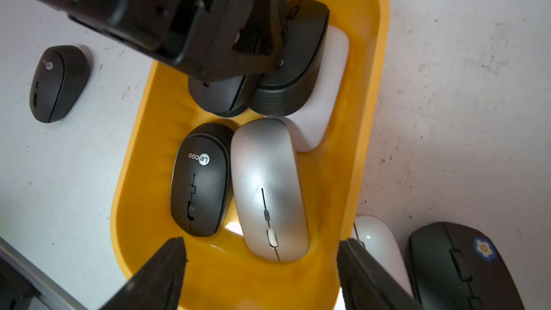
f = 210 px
Q1. How far are the tips of the gripper jaws from the silver mouse @ (266, 183)? Report lengths in mm. Roughly is fine. Just the number.
A1. 68

Q2. How far are the tips of the gripper jaws from the black mouse @ (61, 76)? Report lengths in mm. Roughly is fine. Just the number.
A2. 315

